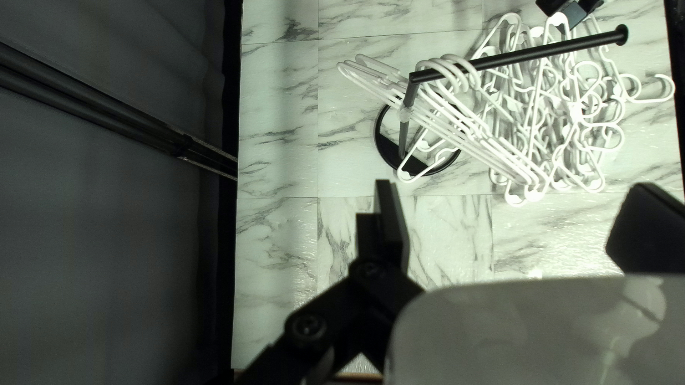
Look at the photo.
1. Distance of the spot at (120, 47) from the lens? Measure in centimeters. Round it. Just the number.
60
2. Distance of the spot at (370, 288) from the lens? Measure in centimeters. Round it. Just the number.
10
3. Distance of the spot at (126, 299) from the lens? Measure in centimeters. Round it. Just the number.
59
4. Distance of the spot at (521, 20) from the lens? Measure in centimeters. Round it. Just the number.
70
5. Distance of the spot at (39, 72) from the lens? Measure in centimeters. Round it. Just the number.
45
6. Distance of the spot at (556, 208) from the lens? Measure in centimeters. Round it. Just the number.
66
